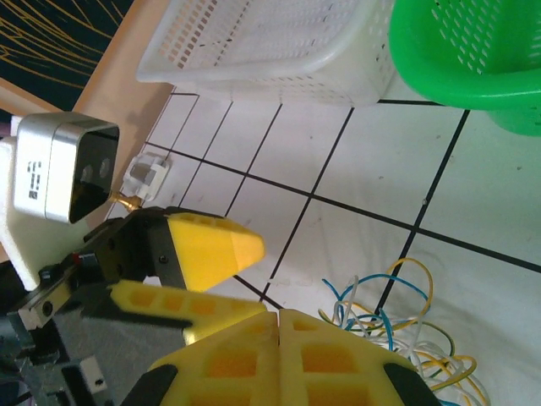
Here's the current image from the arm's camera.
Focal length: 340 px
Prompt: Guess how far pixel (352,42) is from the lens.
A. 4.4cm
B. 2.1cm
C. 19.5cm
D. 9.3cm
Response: C. 19.5cm

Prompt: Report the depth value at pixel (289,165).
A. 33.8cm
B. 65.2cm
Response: A. 33.8cm

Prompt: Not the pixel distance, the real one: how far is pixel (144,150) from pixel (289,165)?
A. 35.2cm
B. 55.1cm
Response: A. 35.2cm

